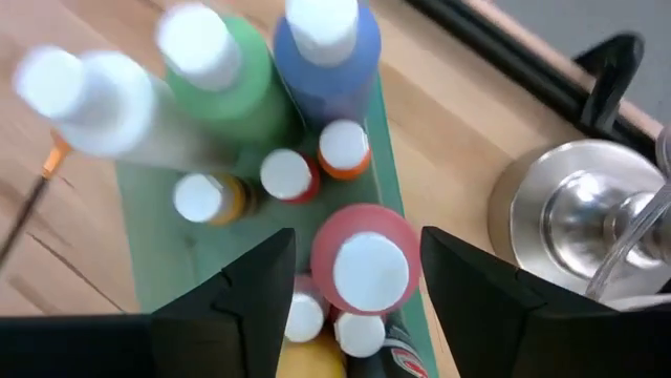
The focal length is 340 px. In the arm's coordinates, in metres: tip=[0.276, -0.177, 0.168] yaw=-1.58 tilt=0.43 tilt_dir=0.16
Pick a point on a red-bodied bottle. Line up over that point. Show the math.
Red-bodied bottle: pixel (367, 264)
Going straight down, the gripper lands at: (366, 240)
Offset right in the image ~ 0.001 m
Offset up in the image ~ -0.008 m
Image right, in the arm's axes = (cos(yaw), sin(yaw)) = (cos(-1.58), sin(-1.58)) = (-0.009, -1.000)
Image up, in the arm's axes = (-sin(yaw), cos(yaw)) = (1.000, -0.009)
Move = offset right * image right + offset up * image up = 0.001 * (-0.009, -1.000) + (-0.008) * (1.000, -0.009) = (-0.008, -0.001) m
New position = tip + move = (0.276, -0.177) + (-0.008, -0.001) = (0.268, -0.178) m
Distance to move = sqrt((-0.008)**2 + (-0.001)**2) = 0.008 m
Lined up already (within 0.02 m)? 0.008 < 0.02, so yes
